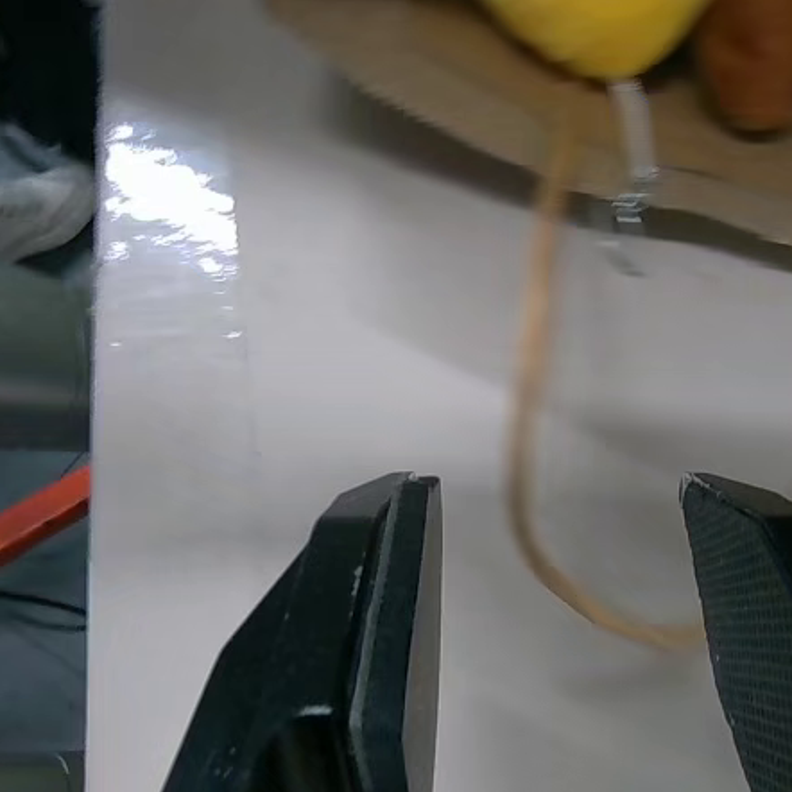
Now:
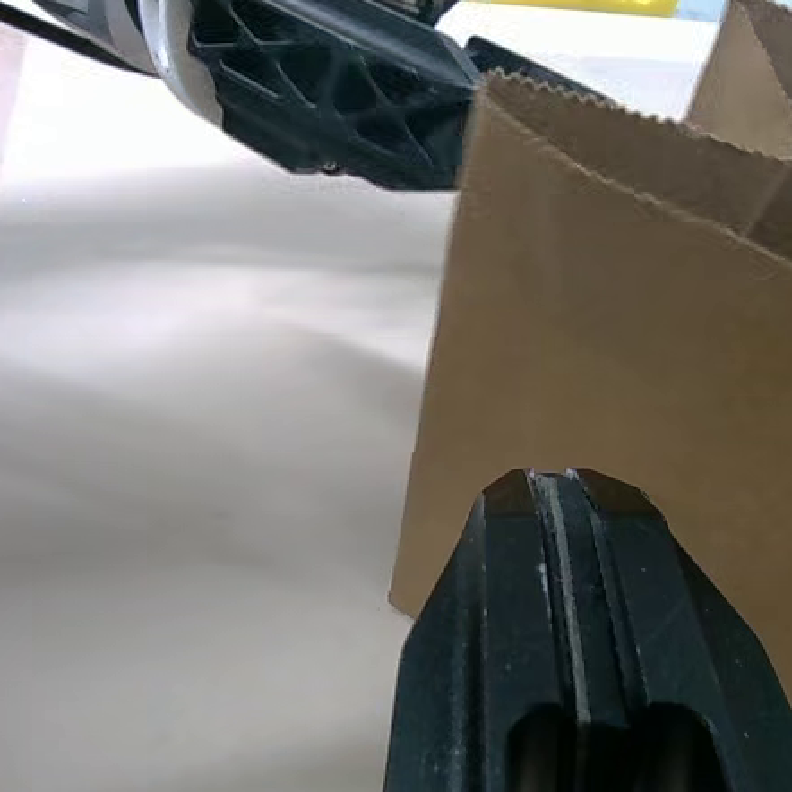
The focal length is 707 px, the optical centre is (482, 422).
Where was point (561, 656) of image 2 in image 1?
on the gripper
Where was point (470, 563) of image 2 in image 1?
on the gripper
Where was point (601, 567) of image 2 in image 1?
on the gripper
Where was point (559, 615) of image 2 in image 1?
on the gripper
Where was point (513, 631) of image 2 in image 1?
on the gripper
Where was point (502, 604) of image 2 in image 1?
on the gripper
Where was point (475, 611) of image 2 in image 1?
on the gripper
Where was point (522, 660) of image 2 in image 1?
on the gripper
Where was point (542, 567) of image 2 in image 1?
on the gripper
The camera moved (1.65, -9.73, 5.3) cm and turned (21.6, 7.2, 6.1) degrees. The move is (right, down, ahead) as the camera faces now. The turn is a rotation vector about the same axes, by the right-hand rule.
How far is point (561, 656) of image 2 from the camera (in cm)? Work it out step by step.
In image 1: it moves with the camera, so can't triangulate
Depth by eye ~ 5.9 cm
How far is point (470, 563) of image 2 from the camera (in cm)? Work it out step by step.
In image 1: it moves with the camera, so can't triangulate
Depth by eye ~ 6.9 cm
